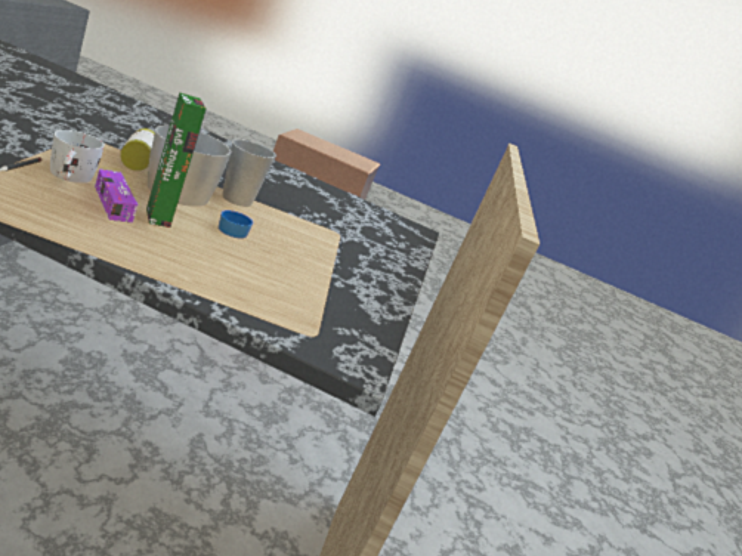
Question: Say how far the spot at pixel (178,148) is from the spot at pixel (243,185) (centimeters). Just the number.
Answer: 25.2

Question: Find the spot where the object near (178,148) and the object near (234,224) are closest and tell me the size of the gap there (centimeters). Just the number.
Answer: 8.5

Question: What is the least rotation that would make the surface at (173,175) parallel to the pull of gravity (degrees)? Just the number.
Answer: 0

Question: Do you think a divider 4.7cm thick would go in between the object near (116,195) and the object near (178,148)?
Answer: No

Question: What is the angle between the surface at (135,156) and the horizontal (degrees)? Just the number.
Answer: 90

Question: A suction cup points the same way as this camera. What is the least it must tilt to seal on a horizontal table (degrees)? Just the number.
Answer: 68

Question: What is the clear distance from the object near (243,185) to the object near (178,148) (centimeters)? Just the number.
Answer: 16.4

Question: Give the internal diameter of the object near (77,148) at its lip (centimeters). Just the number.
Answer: 7.5

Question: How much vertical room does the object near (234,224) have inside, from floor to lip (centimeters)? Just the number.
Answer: 2.3

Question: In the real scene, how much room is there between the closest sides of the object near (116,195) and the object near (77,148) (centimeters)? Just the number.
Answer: 1.2

